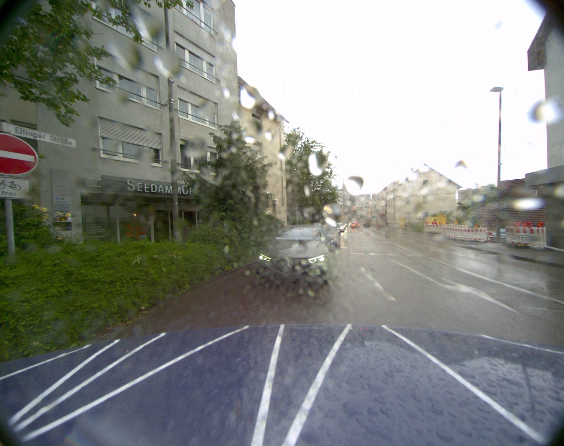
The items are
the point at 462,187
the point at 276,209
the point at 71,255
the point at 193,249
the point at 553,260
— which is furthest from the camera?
the point at 462,187

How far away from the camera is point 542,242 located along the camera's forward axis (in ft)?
30.5

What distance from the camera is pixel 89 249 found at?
403 cm

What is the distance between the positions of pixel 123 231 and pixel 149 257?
8254 millimetres

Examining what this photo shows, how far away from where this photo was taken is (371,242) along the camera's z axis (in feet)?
52.9

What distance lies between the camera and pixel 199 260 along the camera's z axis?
5.16 metres

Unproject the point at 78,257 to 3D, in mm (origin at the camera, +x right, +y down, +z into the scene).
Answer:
(-3687, 588, 3577)

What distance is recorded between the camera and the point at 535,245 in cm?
962

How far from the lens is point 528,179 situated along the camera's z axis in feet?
32.6

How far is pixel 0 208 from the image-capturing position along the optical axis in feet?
9.18

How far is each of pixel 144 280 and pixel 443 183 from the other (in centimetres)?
4493

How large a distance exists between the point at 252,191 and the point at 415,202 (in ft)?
126

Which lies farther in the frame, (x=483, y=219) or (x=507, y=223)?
(x=483, y=219)

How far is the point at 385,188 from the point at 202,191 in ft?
154

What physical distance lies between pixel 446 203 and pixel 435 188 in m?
3.28

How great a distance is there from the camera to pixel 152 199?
8958mm

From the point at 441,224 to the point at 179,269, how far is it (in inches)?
1038

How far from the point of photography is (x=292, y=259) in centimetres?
481

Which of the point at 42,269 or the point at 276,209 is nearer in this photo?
the point at 42,269

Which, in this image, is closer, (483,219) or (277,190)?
(277,190)

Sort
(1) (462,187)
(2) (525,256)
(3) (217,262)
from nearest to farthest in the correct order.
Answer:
(3) (217,262) < (2) (525,256) < (1) (462,187)

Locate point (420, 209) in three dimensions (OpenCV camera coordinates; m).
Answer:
(25.29, -2.94, 36.36)

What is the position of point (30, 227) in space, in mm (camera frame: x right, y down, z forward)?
(-4835, 40, 3786)
